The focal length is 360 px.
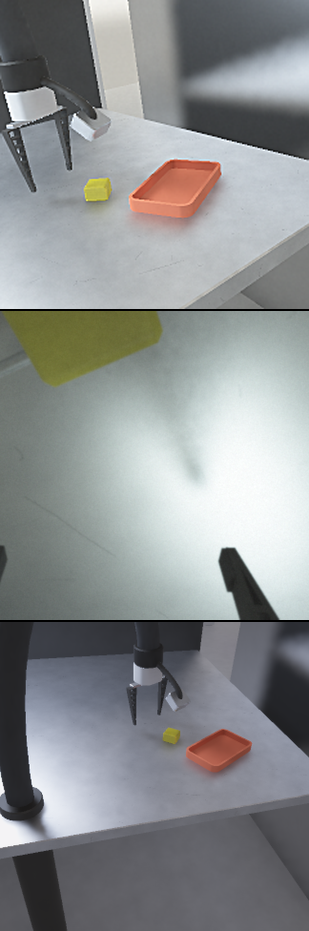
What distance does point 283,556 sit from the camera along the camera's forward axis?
0.588 ft

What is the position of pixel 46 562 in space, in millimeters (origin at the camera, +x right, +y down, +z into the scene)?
(-54, 48, 173)

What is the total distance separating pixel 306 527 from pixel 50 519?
116 millimetres

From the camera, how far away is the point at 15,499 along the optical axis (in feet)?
0.49

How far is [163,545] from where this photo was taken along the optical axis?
0.17m

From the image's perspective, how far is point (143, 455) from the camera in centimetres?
14.2

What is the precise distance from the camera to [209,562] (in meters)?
0.18

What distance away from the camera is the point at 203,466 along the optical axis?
0.481 feet

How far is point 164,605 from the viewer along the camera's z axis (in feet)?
0.65

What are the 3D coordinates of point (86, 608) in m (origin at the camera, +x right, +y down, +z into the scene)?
(-0.038, 0.079, 0.196)

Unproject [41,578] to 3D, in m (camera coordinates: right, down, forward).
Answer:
(-0.058, 0.058, 0.180)

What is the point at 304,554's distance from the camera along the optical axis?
17.9 centimetres

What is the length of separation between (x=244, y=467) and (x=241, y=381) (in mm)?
37

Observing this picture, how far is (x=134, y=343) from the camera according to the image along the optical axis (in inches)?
3.61
